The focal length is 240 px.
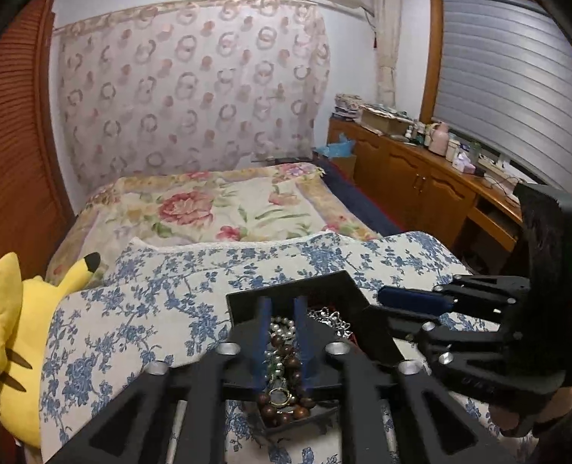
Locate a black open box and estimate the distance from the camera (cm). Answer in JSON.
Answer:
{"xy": [290, 287], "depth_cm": 22.7}

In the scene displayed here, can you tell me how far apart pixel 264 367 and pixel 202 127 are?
1.976 m

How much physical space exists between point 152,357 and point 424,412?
24.7cm

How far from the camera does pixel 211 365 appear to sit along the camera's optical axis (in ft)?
0.220

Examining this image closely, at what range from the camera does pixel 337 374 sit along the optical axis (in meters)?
0.067

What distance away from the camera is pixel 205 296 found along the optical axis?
26.8 cm

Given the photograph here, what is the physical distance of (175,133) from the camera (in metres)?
1.624

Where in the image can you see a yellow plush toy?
(16, 328)

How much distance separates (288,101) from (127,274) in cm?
185.3

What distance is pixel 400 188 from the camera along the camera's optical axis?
1.476m

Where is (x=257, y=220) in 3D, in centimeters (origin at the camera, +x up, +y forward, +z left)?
(4.6, 92.3, 11.3)

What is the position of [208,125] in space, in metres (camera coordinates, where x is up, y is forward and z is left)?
(0.878, 1.707, 0.622)

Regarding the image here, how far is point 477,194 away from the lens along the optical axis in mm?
947

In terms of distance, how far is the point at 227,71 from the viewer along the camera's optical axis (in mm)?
1496

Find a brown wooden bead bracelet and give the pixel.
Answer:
[283,408]

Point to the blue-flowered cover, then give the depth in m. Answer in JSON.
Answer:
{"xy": [149, 309], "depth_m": 0.239}

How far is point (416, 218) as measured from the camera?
4.542 ft

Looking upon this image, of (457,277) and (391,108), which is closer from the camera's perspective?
(457,277)

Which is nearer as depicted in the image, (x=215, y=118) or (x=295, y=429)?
(x=295, y=429)

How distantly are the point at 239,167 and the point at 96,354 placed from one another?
78.81 inches

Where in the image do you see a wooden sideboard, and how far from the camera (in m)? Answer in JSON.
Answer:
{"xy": [416, 184], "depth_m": 1.336}

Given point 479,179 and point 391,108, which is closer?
point 479,179
